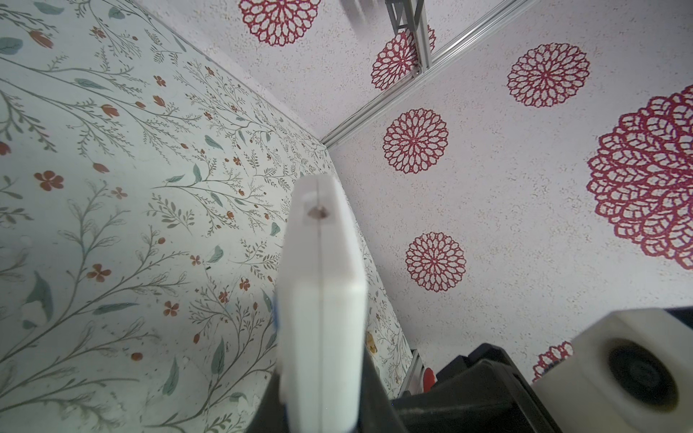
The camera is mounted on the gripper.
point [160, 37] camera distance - 39.0 cm
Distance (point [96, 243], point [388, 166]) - 78.8 cm
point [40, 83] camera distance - 21.8 cm
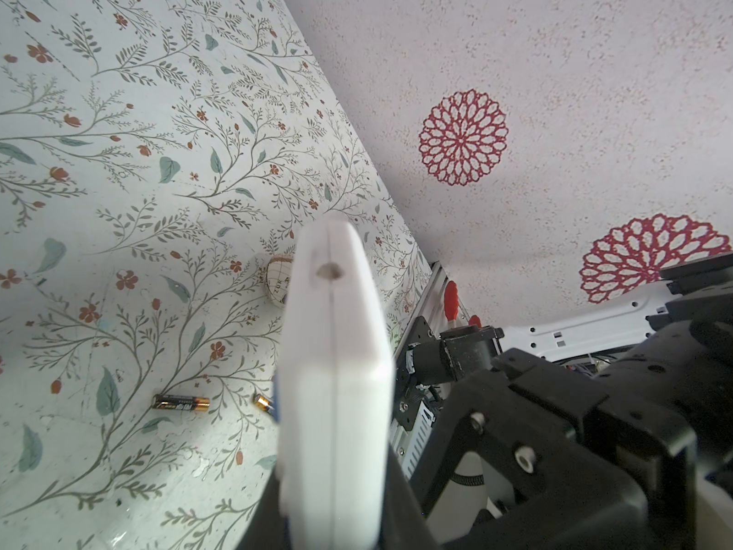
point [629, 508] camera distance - 9.0 cm
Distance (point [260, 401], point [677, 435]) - 28.6 cm
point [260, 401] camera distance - 29.5 cm
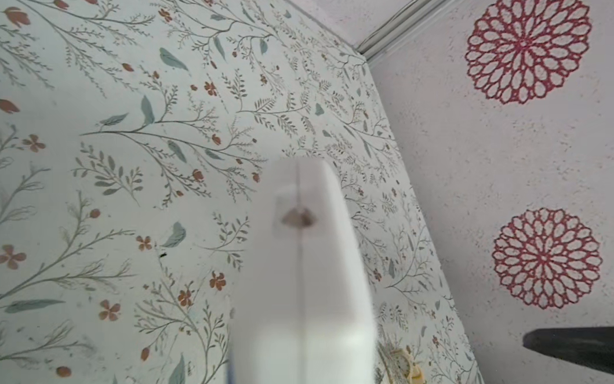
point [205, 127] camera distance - 39.7 cm
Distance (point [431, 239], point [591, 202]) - 27.3 cm
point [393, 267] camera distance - 58.7 cm
